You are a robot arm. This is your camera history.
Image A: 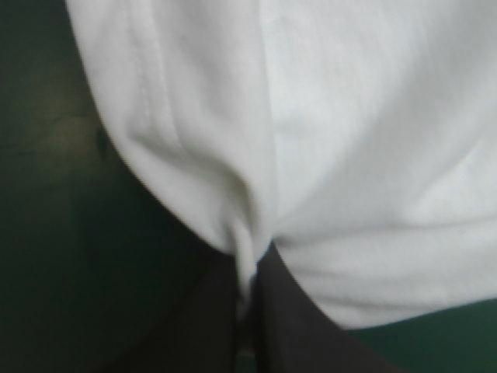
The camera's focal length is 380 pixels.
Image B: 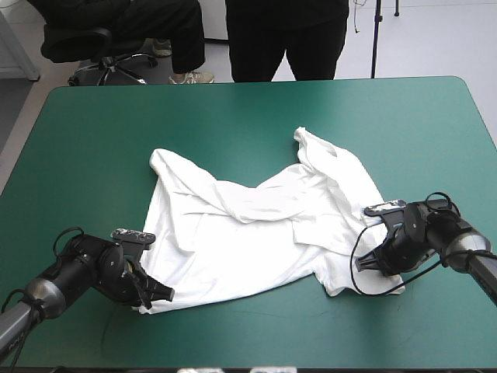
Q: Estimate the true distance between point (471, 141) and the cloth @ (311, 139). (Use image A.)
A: 5.1 cm
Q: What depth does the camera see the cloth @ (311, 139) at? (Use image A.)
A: 11.4 cm
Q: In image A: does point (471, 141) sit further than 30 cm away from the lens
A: no
